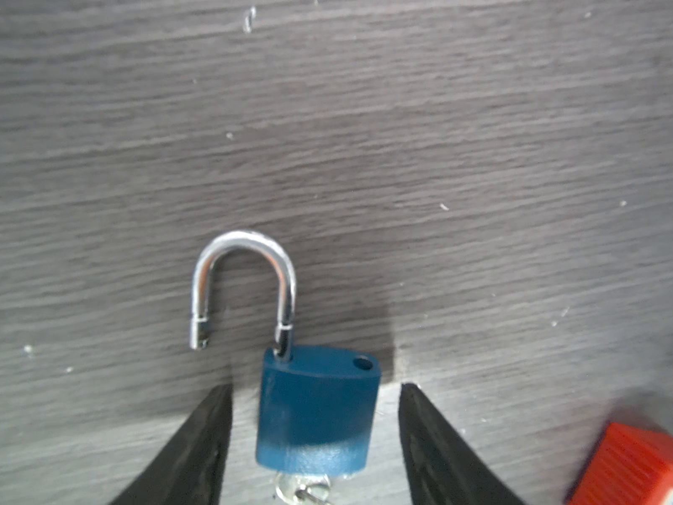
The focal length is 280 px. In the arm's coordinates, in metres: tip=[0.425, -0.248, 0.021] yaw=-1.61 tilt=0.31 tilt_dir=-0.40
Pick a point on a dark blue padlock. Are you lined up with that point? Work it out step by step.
Dark blue padlock: at (320, 383)
Spot straight below the gripper: (310, 404)
Gap right in the image ≈ 0.002 m
Gap up in the image ≈ 0.013 m
Image right, in the arm's axes = (cos(yaw), sin(yaw)) = (cos(-1.61), sin(-1.61)) = (-0.039, -0.999)
Image up, in the arm's axes = (-sin(yaw), cos(yaw)) = (0.999, -0.039)
Move = gap right · image right + gap up · image up = 0.002 · (-0.039, -0.999) + 0.013 · (0.999, -0.039) = (0.013, -0.003) m
New position = tip + move = (0.425, -0.248) + (0.013, -0.003) = (0.438, -0.251) m
Length of the move = √(0.013² + (-0.003)²) = 0.013 m
Lined up (within 0.02 m)? 0.013 < 0.02, so yes
